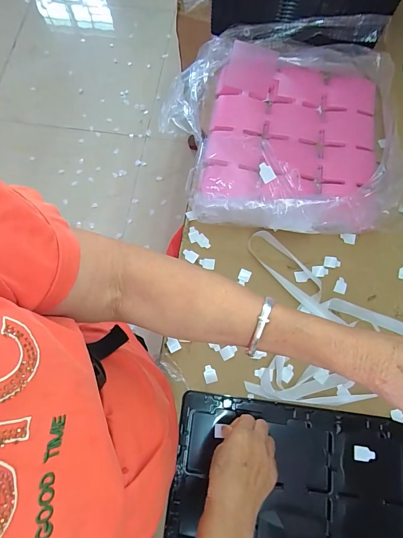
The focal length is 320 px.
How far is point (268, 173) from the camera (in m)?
0.450
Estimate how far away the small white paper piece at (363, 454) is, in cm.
45.0
